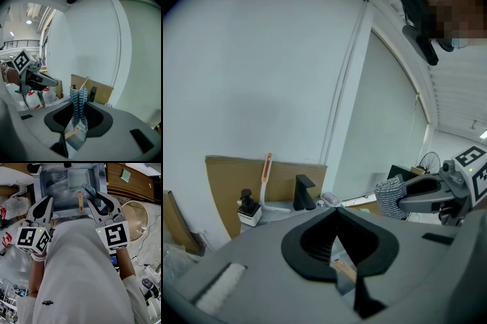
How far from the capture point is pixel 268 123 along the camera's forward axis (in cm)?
38.0

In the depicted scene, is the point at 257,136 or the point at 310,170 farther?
the point at 310,170

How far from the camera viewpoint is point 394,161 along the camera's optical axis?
54.27 inches

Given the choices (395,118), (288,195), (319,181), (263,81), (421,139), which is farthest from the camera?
(421,139)

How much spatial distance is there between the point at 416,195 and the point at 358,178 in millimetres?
958

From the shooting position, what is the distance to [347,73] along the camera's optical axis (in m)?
0.43

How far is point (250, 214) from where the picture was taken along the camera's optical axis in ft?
0.89

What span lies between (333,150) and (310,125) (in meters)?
0.19

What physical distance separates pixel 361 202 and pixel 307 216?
125.8 cm

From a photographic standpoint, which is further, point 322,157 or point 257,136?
point 322,157

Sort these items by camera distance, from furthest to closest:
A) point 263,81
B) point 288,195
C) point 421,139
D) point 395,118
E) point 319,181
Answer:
point 421,139, point 395,118, point 319,181, point 288,195, point 263,81

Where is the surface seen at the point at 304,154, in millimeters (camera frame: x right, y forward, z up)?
(-109, 503, 39)

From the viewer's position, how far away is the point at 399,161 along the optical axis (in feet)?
4.85

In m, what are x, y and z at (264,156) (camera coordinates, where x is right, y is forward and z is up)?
(-0.279, 0.412, 0.024)

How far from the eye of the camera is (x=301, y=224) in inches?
2.79

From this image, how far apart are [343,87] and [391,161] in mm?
1358

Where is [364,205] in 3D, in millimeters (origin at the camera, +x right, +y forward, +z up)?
(361, 812, -406)

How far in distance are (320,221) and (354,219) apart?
3.0 cm

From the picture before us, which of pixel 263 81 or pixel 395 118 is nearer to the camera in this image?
pixel 263 81

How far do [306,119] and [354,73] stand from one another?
409mm

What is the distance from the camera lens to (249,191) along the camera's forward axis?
28.8 centimetres

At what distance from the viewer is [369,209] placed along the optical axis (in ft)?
2.45

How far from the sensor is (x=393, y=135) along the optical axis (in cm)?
115.7
